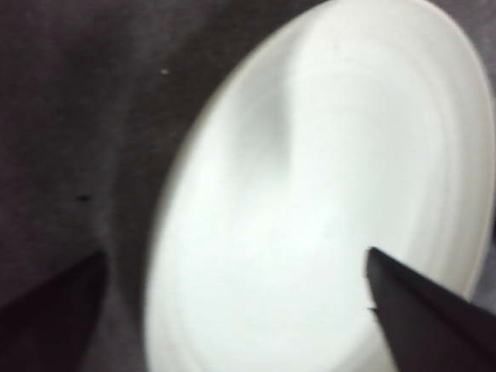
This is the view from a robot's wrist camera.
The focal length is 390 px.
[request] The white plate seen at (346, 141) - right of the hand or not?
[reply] Yes.
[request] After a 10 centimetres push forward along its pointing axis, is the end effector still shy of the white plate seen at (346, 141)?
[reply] No.
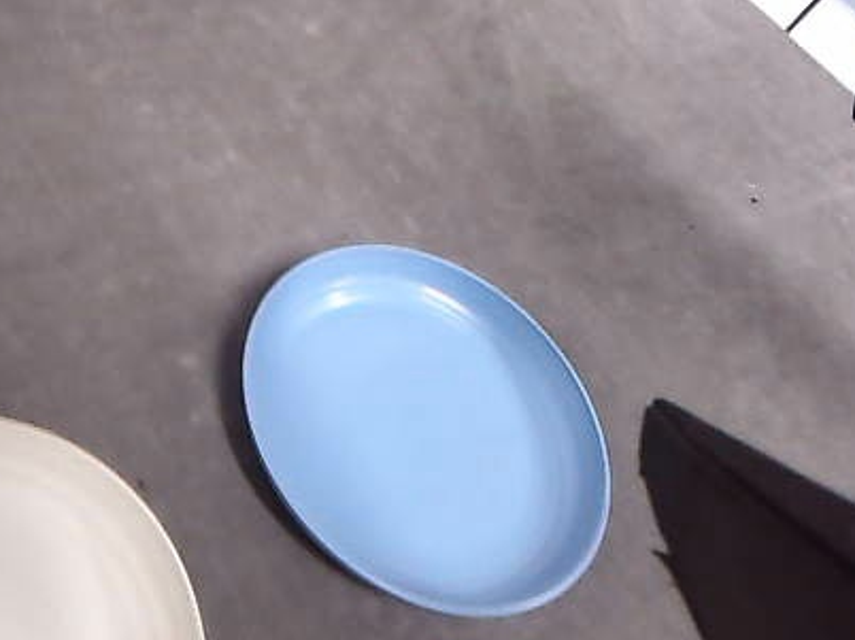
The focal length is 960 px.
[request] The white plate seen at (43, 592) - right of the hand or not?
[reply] No.
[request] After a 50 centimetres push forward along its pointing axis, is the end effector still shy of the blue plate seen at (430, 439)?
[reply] No.
